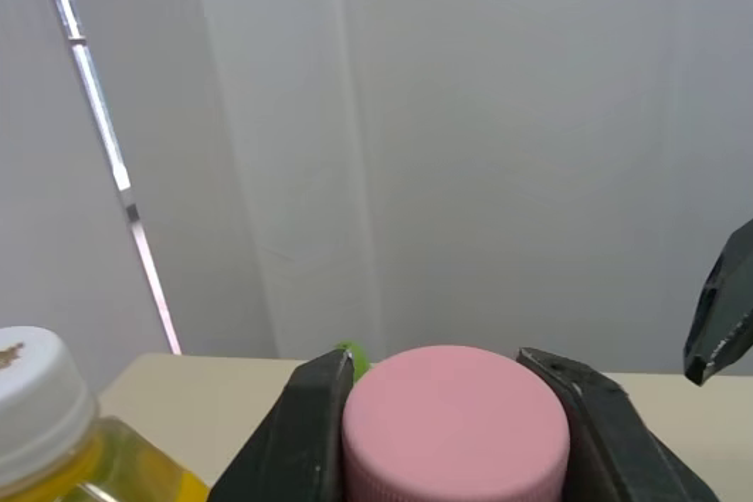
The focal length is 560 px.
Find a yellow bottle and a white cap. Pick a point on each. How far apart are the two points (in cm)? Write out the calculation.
Yellow bottle: pixel (457, 436), depth ≈ 7.2 cm
White cap: pixel (12, 397), depth ≈ 9.3 cm
Gap across the image ≈ 7.2 cm
Depth gap = 9.3 − 7.2 = 2.1 cm
Distance = √(gap across the image² + depth gap²) = √(7.2² + 2.1²) = 7.5 cm
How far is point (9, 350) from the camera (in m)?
0.104
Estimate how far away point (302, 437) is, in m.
0.070
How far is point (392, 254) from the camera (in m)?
0.850
